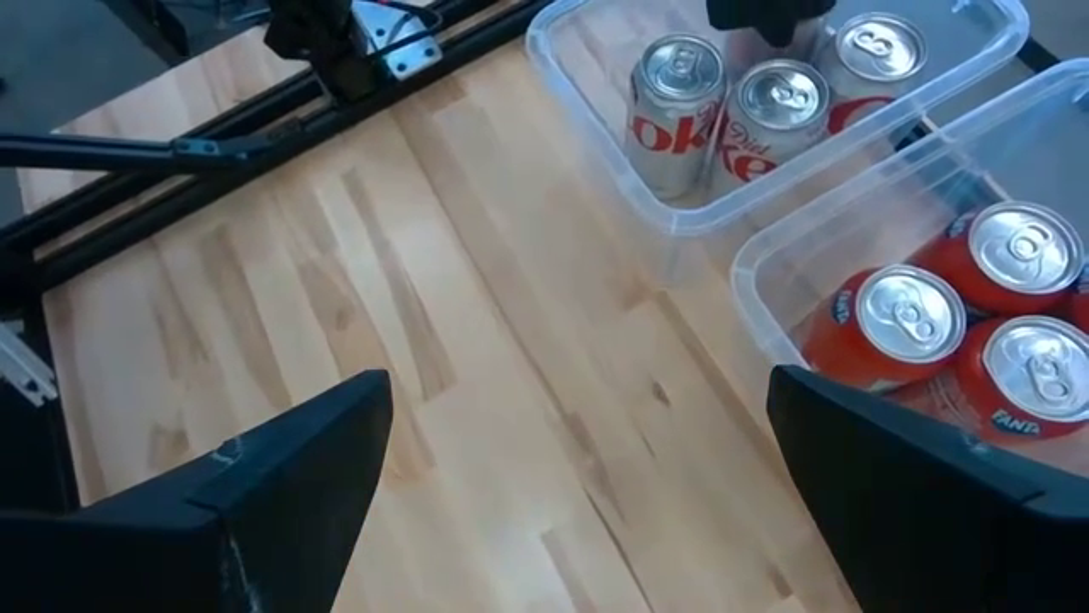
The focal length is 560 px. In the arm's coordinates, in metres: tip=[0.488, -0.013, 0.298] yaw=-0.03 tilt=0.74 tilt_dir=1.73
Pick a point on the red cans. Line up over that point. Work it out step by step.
Red cans: pixel (912, 324)
Spot straight below the gripper: (627, 485)
Gap right in the picture ≈ 0.155 m
Gap up in the picture ≈ 0.074 m
Picture right, in the arm's axes = (cos(yaw), sin(yaw)) = (cos(-0.03), sin(-0.03)) = (1.000, -0.030)
Picture up, in the arm's axes = (-sin(yaw), cos(yaw)) = (0.030, 1.000)
Move = gap right × picture right + gap up × picture up = 0.155 × (1.000, -0.030) + 0.074 × (0.030, 1.000) = (0.157, 0.069) m
New position = tip + move = (0.488, -0.013) + (0.157, 0.069) = (0.645, 0.056) m
Length of the move = √(0.157² + 0.069²) = 0.171 m
Lined up before the move (within 0.02 m)? 0.171 ≥ 0.02, so no
